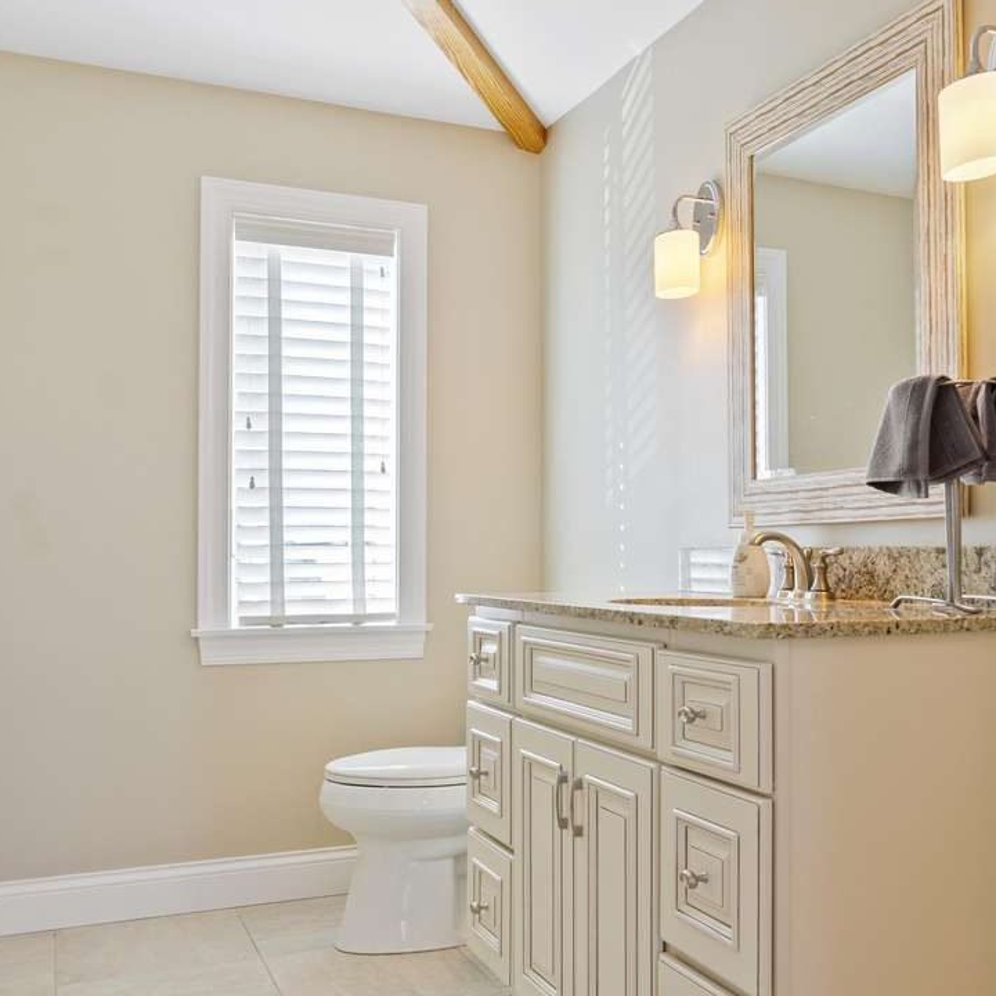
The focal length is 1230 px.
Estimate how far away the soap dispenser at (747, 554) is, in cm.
241.8
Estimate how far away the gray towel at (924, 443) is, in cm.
182.3
